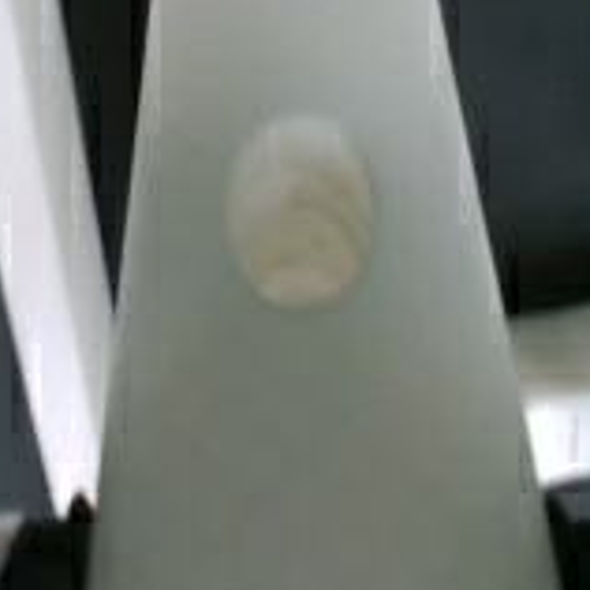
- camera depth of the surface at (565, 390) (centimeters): 20.6
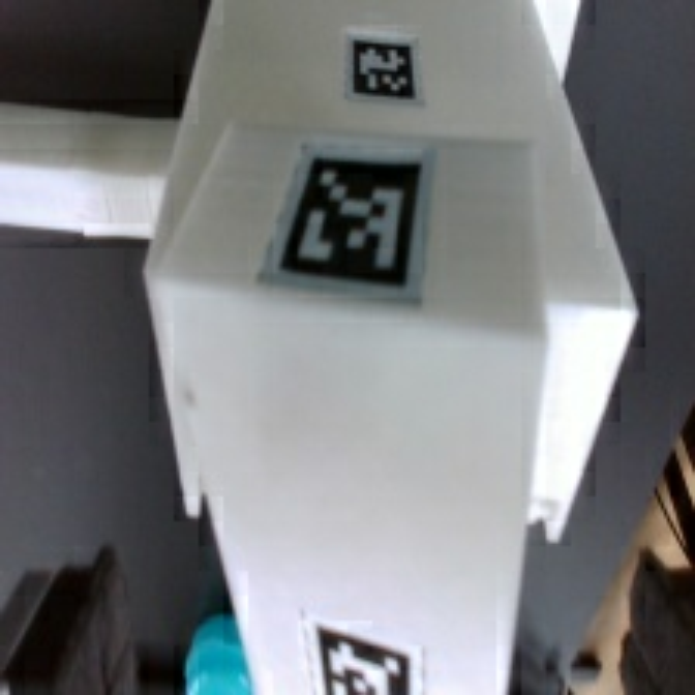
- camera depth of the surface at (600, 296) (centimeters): 12.3
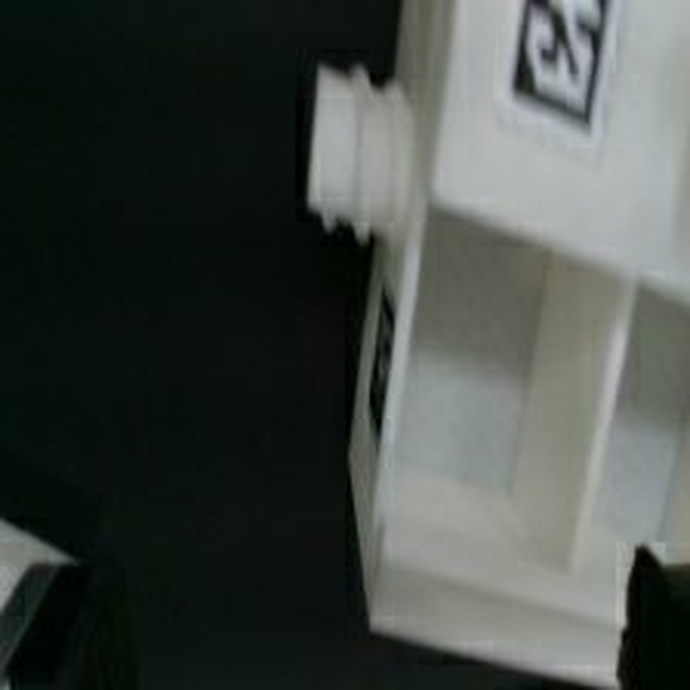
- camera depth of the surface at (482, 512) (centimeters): 17.2
